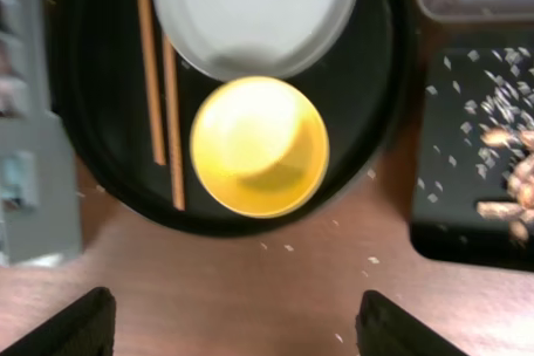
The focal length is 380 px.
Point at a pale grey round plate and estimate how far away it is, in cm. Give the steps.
Location: (253, 13)
Edges: (159, 19), (347, 19)
Apparent size = 347 - 159 = 188 px
True size ≈ 17.5 cm
Distance from the camera = focal length · true size / apparent size = 380 · 17.5 / 188 = 35.4 cm
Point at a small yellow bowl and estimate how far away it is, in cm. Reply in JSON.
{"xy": [258, 139], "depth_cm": 37.5}
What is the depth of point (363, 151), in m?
0.34
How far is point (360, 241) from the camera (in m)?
0.37
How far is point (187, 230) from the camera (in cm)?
39.3
